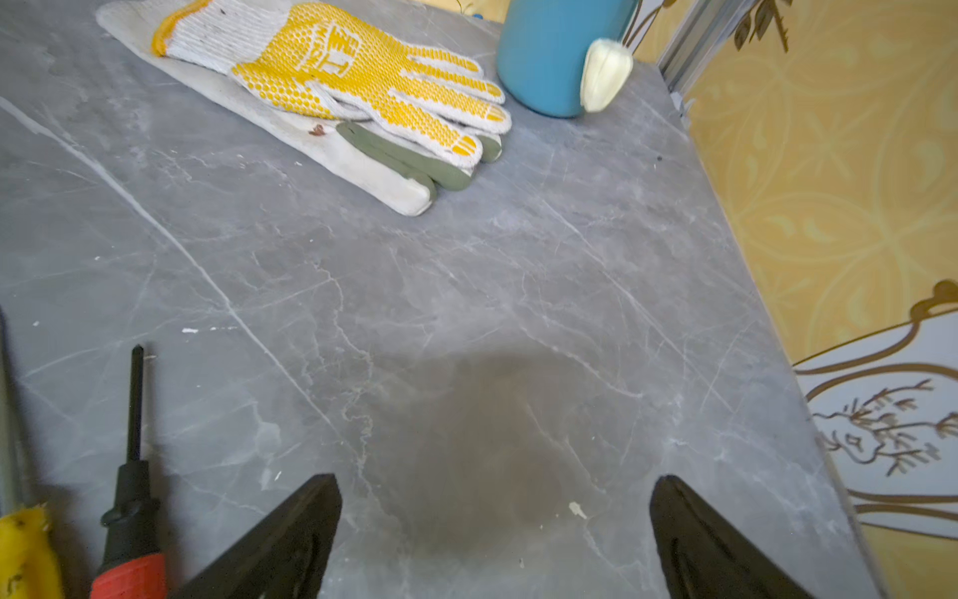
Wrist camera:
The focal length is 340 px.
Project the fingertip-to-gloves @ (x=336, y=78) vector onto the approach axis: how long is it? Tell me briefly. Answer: 215 mm more.
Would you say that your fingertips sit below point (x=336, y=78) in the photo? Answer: Yes.
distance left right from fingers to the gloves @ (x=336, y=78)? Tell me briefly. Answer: From here, 109 mm to the left.
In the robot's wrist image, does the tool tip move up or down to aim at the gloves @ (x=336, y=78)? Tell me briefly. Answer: Go up.
